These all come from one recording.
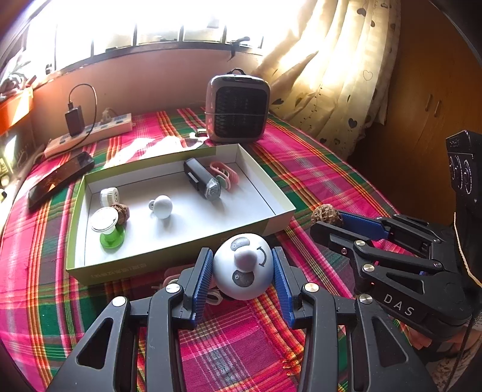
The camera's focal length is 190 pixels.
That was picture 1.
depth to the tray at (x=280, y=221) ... 197 millimetres
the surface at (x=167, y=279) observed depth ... 134 millimetres
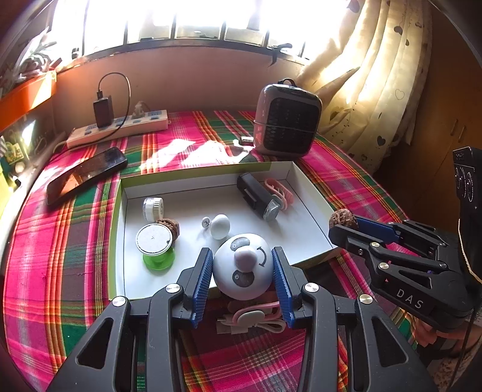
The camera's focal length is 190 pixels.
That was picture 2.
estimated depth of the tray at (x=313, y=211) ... 238 millimetres
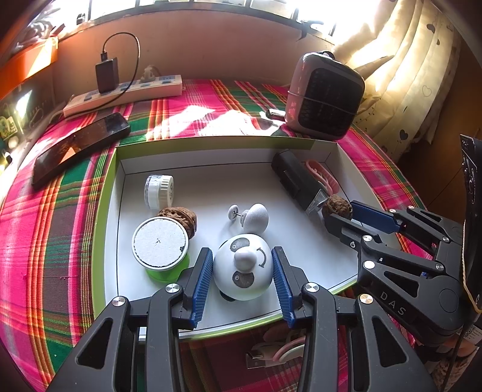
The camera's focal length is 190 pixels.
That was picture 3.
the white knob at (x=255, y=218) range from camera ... 130 millimetres
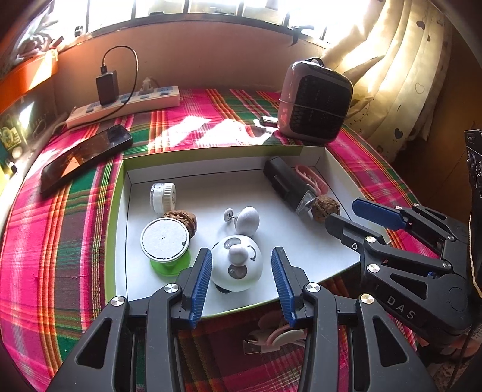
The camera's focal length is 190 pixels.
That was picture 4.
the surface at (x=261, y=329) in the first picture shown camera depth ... 136 millimetres
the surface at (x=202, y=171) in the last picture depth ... 195 millimetres
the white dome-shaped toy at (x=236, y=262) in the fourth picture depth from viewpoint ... 121 millimetres
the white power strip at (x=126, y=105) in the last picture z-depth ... 269 millimetres
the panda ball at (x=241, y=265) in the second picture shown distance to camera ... 103 millimetres
